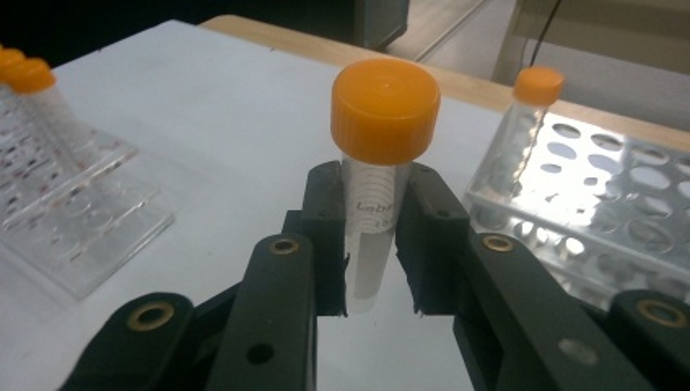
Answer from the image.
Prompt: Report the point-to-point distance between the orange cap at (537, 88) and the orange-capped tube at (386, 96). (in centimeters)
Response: 13.9 centimetres

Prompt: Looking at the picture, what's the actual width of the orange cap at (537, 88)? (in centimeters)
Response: 2.1 centimetres

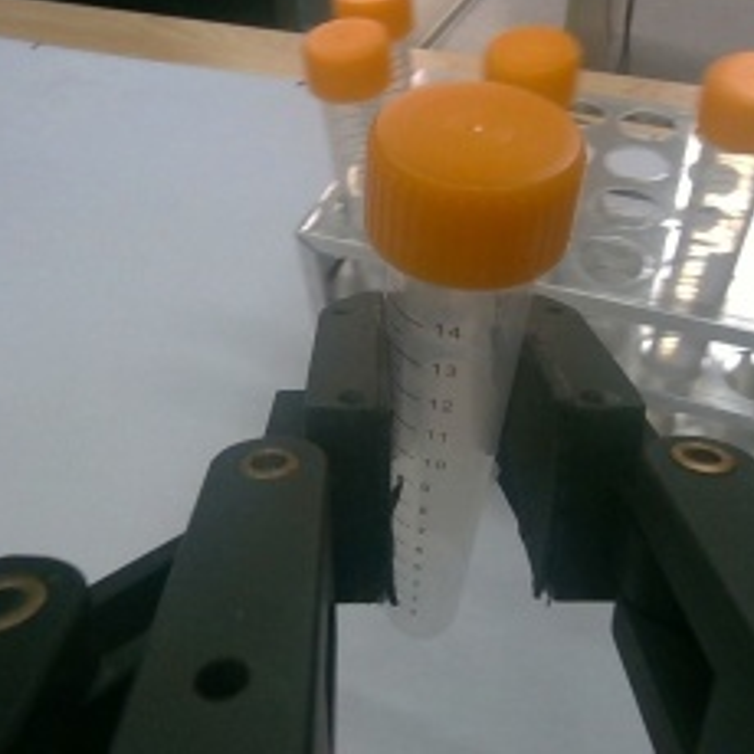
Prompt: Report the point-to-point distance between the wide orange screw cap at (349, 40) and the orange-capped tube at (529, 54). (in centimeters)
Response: 4.3 centimetres

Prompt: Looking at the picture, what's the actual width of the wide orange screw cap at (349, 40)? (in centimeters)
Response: 2.0 centimetres

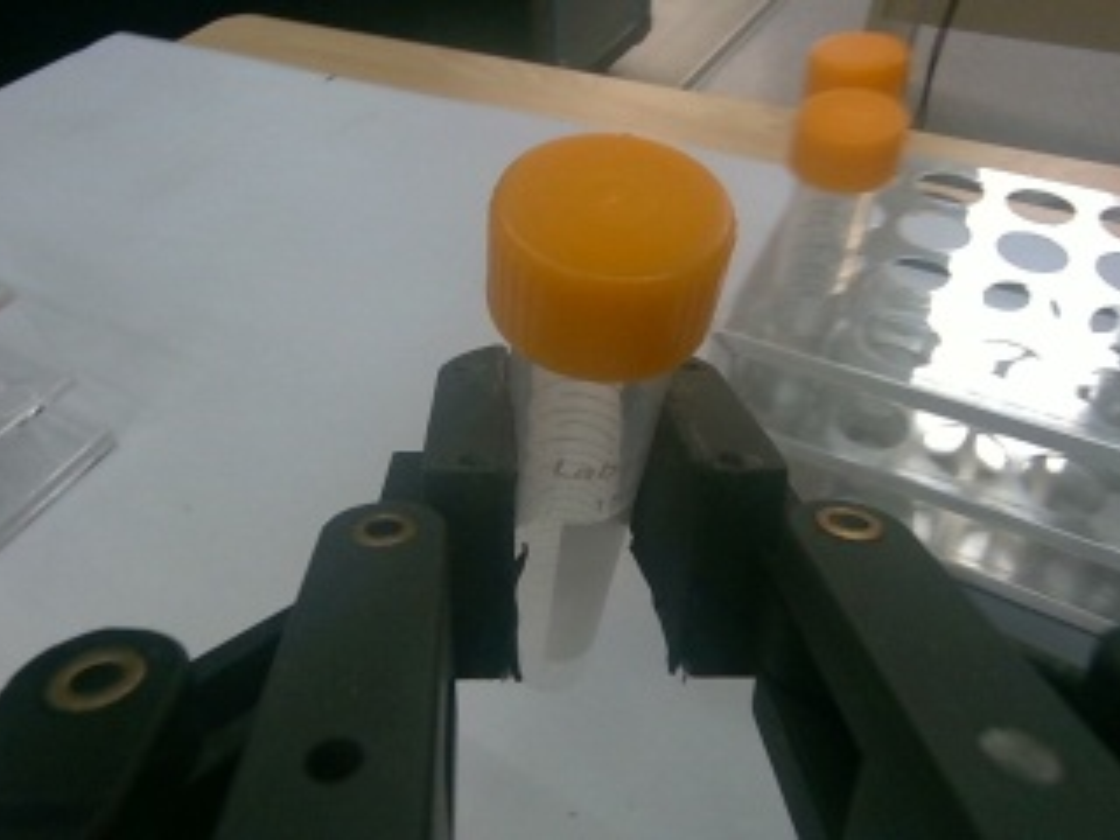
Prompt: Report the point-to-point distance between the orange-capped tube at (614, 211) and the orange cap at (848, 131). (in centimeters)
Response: 10.9 centimetres

